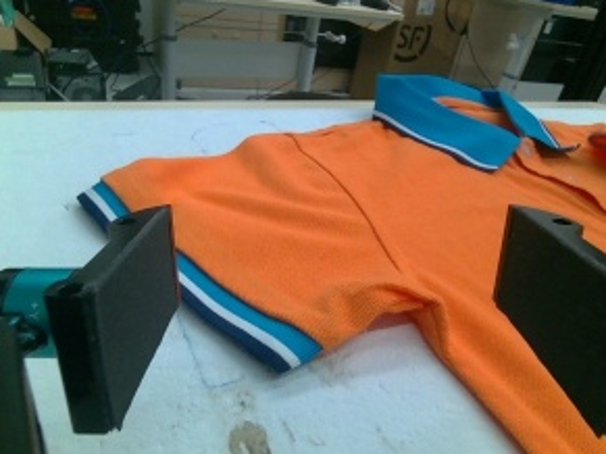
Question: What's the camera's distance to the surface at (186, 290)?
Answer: 178 millimetres

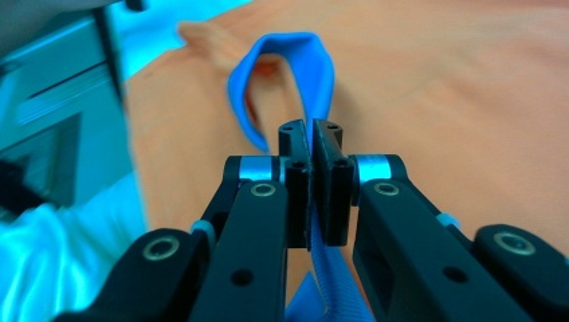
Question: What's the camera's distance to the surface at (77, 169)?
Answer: 1163 millimetres

